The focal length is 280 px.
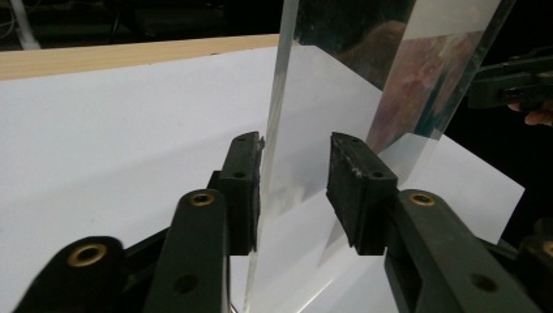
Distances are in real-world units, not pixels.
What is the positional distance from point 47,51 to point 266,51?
1.194ft

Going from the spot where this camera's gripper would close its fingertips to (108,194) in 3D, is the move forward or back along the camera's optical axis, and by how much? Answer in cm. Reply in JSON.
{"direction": "forward", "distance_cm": 15.9}

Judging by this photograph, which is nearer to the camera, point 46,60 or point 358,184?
point 358,184

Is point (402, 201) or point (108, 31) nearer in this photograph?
point (402, 201)

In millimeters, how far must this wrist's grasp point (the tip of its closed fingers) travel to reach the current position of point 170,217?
202

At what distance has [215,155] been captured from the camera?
1.114 feet

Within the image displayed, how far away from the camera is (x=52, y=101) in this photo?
32.7cm

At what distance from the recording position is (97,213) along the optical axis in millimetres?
250

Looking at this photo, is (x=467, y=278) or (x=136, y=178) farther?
(x=136, y=178)

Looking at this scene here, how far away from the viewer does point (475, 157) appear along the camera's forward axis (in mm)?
526

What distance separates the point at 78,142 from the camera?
11.73 inches

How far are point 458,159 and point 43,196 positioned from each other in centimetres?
58.5

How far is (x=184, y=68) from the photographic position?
0.45 meters

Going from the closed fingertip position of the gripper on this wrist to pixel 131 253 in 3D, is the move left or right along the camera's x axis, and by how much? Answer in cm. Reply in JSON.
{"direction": "left", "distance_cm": 3.8}

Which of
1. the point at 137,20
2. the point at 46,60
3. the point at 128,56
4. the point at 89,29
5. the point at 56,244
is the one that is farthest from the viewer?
the point at 89,29

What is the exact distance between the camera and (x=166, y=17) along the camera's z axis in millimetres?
1136

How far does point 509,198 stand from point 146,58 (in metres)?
0.64

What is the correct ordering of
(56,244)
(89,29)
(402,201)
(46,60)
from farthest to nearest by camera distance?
(89,29) → (46,60) → (56,244) → (402,201)

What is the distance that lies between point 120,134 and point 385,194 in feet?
1.06

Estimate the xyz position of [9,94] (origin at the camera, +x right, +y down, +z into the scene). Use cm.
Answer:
(-30.0, -7.0, 31.6)

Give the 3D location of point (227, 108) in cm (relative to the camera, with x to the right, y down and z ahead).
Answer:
(-7.1, -7.0, 41.1)

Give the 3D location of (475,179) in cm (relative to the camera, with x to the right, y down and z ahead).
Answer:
(33.3, 3.8, 47.1)

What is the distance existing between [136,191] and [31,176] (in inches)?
3.53

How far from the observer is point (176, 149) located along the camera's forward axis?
331 millimetres

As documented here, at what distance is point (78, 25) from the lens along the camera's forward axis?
1568 millimetres

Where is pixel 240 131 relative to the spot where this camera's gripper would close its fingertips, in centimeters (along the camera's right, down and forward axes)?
(-5.3, -3.0, 27.6)

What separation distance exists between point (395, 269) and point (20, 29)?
1823 mm
